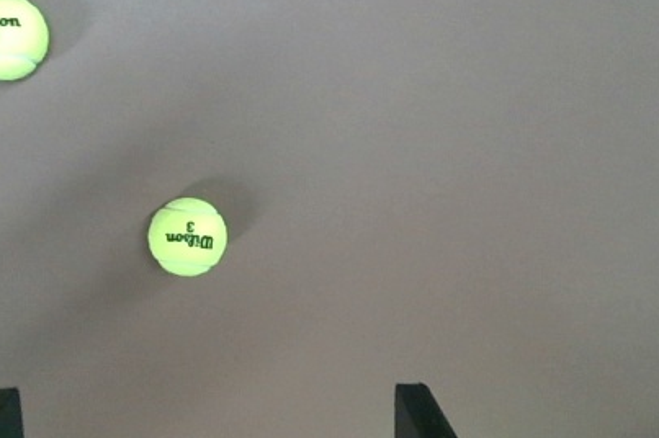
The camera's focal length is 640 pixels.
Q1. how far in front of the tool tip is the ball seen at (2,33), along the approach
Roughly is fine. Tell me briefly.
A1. Around 325 mm forward.

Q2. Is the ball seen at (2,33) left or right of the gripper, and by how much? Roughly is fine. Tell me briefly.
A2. Should be 171 mm left.

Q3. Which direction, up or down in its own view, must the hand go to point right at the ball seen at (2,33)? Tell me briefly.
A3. The answer is up.

